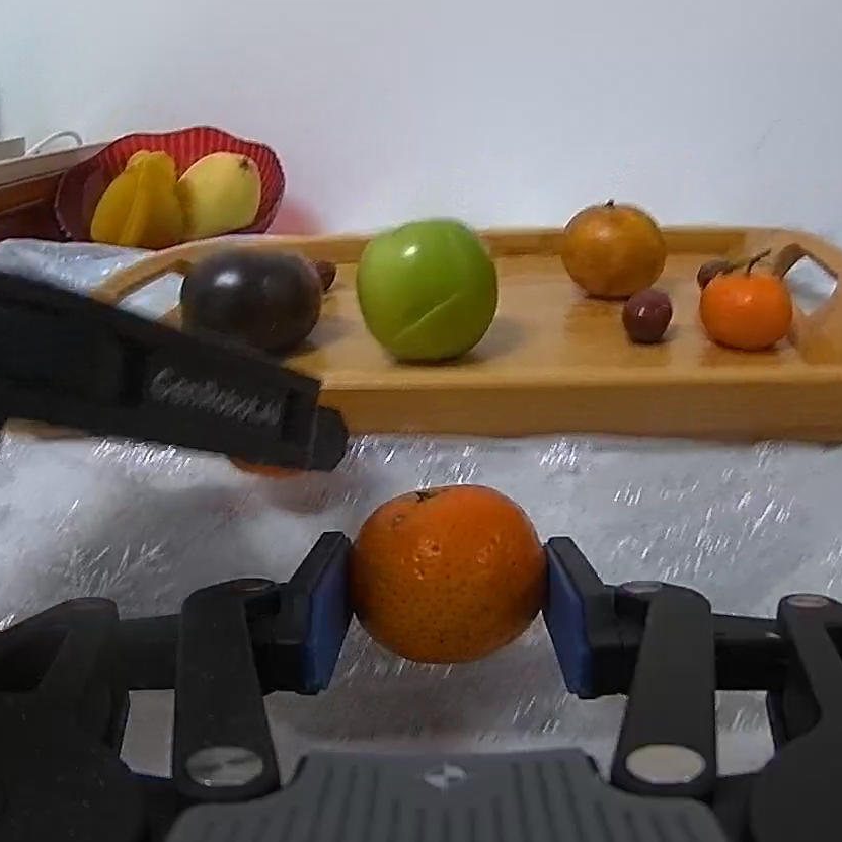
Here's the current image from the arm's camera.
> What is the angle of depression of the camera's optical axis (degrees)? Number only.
26
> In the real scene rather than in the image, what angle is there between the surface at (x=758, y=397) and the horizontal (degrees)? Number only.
90
